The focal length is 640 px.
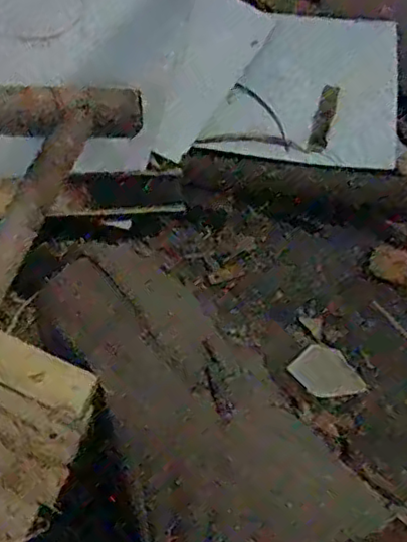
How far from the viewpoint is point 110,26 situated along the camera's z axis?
1.04 m

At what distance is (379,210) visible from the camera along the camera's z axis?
947 millimetres

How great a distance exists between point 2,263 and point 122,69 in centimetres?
37.9

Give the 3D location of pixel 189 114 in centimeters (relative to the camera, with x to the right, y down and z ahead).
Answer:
(-2.7, -25.3, 106.4)

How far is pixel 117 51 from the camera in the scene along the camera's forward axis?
1.04m

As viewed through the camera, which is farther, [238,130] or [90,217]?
[238,130]

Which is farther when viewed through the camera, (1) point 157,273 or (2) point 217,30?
(2) point 217,30

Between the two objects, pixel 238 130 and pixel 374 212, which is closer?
pixel 374 212

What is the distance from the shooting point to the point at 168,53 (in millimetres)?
1040

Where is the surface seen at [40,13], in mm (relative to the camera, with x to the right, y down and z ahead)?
(-266, -418, 1033)

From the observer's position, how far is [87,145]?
96.8cm

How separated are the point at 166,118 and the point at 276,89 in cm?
21.1

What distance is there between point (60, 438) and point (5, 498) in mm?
59

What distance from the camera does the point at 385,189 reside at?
0.95 meters

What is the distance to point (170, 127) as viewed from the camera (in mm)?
1033

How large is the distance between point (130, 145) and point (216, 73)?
0.19 m

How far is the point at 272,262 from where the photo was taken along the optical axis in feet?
3.28

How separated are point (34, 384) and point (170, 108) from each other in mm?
650

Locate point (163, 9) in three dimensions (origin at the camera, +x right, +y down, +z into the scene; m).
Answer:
(-0.068, -0.415, 1.040)

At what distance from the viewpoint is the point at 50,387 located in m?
0.48

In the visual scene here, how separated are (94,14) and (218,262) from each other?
17.82 inches
